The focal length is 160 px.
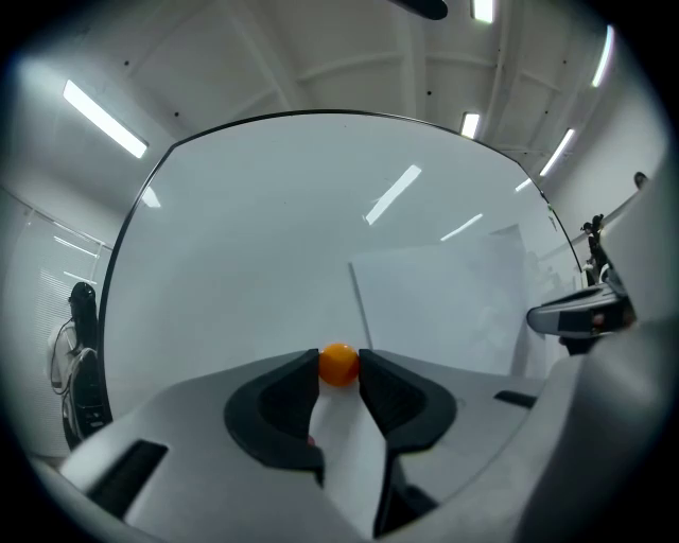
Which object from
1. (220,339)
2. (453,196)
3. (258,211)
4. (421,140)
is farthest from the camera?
(421,140)

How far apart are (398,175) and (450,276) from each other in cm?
15.2

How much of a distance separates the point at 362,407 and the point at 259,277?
13.9 cm

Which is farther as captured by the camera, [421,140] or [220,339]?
[421,140]

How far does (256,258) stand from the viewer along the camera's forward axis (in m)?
0.143

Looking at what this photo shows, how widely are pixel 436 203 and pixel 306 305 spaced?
20.3 centimetres

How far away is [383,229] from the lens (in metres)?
0.159

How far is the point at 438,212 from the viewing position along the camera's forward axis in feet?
0.579

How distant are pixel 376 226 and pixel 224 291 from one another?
0.162 metres

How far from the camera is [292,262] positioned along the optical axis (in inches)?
5.61

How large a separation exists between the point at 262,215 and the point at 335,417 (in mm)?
199

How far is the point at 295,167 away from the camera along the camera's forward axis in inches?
7.42

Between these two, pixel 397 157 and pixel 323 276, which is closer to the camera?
pixel 323 276

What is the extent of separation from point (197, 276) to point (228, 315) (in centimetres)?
6.0

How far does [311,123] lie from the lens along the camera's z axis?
24.8 centimetres

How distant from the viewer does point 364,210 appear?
0.546 ft

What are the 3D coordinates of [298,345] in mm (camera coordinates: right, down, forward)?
(-32, 59, 119)

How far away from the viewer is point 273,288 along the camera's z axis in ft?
0.442

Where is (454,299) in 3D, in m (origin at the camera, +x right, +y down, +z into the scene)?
(0.113, 0.028, 0.137)

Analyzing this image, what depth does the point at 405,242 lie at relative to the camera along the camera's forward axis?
155mm

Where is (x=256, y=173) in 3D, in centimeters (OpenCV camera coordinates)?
(-11.2, -13.2, 18.1)

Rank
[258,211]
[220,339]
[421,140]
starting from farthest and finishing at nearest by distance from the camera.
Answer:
[421,140] > [258,211] > [220,339]
